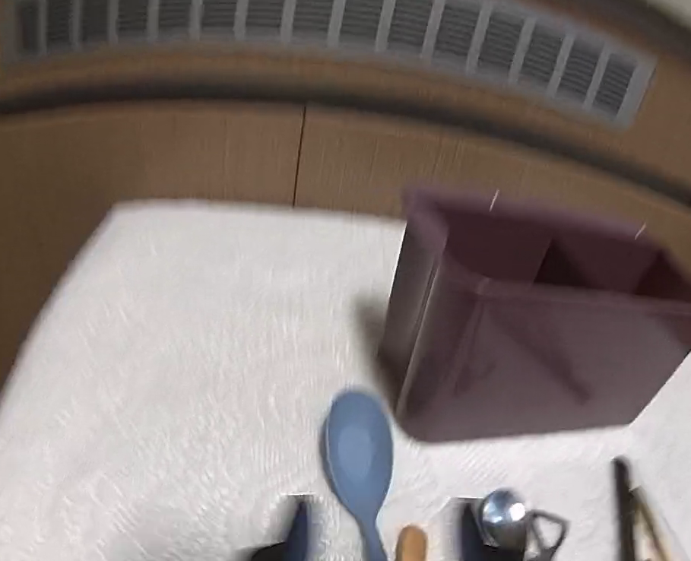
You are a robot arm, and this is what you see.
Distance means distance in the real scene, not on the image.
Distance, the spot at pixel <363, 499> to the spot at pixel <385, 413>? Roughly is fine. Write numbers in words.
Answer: Six centimetres.
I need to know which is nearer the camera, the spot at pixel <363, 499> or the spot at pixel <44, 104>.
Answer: The spot at pixel <363, 499>.
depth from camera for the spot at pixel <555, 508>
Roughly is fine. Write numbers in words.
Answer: Twenty-one centimetres.
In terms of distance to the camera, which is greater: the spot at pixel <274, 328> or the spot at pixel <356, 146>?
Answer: The spot at pixel <356, 146>.
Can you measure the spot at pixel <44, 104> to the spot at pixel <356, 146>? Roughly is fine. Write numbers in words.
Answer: Thirty-one centimetres.
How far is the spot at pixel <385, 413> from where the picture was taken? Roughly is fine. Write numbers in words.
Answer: Twenty-five centimetres.
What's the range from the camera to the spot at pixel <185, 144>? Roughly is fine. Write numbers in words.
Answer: Forty centimetres.
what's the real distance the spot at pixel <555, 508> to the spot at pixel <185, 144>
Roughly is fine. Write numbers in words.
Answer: Forty centimetres.
